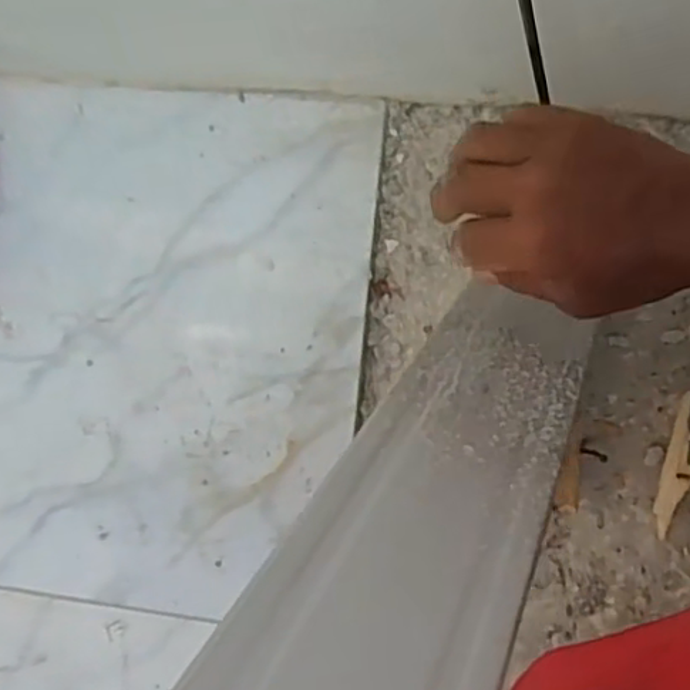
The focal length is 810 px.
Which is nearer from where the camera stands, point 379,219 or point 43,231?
point 379,219

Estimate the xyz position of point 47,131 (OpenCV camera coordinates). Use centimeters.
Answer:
(-21.1, -15.5, 66.5)

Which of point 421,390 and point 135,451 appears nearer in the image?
point 421,390

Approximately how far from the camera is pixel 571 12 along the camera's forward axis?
400 millimetres

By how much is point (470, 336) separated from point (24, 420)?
0.405 meters

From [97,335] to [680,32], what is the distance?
0.451 meters

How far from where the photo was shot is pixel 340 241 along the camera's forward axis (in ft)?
1.917

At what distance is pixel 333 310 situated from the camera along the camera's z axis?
1.909 feet

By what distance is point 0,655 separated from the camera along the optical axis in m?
0.653

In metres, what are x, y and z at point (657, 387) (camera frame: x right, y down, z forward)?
(0.210, 0.028, 0.512)

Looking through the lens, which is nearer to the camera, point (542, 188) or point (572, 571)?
point (542, 188)

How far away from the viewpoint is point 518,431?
0.306 meters

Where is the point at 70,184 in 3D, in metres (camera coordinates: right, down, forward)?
(-0.194, -0.116, 0.657)

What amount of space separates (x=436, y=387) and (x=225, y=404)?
0.967 ft

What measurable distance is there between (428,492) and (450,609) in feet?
0.178

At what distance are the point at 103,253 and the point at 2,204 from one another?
0.092 metres

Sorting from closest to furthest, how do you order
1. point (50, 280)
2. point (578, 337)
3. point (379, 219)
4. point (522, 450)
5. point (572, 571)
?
point (522, 450) < point (578, 337) < point (572, 571) < point (379, 219) < point (50, 280)

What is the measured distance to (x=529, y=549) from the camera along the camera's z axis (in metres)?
0.251

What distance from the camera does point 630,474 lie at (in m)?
0.514

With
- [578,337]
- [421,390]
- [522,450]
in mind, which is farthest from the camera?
[578,337]

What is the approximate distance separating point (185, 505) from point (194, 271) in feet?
0.554

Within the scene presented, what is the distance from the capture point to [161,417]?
616mm

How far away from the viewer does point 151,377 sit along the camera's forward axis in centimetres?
62.0
